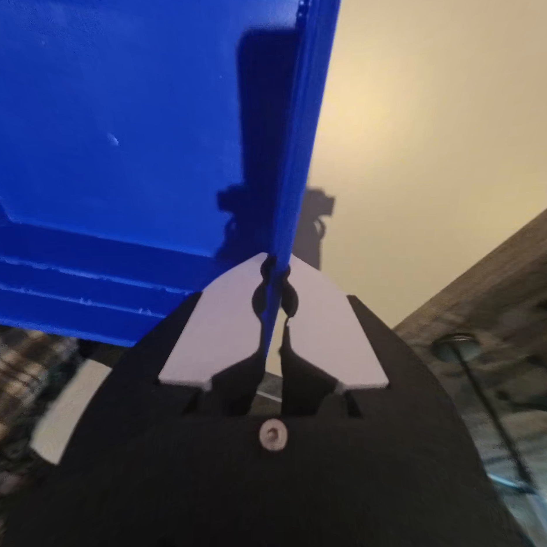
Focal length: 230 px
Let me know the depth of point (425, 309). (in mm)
1194 mm.
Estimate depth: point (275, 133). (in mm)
163 mm.
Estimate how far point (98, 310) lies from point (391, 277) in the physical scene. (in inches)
10.0 in.
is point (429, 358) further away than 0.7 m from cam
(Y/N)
Y.
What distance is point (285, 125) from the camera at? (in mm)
158 mm.
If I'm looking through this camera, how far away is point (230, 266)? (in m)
0.222 m.
